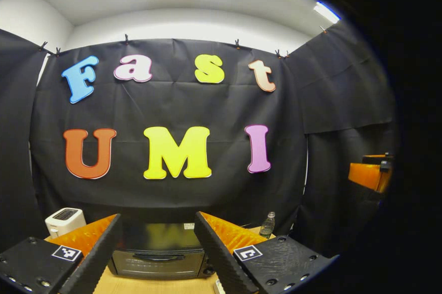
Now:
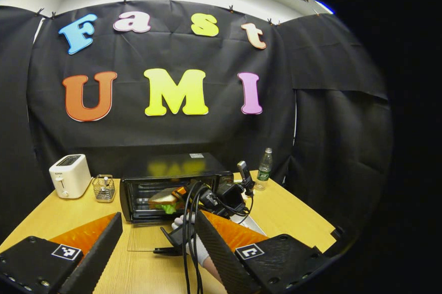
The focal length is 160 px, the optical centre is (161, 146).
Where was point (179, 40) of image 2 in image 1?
[181, 91]
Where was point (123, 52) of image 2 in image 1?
[123, 106]
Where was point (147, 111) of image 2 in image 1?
[146, 174]
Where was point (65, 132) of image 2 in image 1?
[64, 185]
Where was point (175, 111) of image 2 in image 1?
[175, 175]
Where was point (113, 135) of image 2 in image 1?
[111, 195]
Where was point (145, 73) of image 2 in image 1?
[145, 132]
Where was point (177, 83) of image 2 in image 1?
[178, 143]
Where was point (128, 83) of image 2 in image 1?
[127, 142]
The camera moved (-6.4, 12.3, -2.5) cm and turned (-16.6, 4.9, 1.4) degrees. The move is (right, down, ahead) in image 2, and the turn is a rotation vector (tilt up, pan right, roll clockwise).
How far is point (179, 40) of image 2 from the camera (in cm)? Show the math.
In image 1: (181, 91)
Lens distortion: too large to triangulate
Estimated depth: about 70.6 cm
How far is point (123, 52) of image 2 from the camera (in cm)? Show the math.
In image 1: (123, 106)
Lens distortion: too large to triangulate
Estimated depth: about 69.0 cm
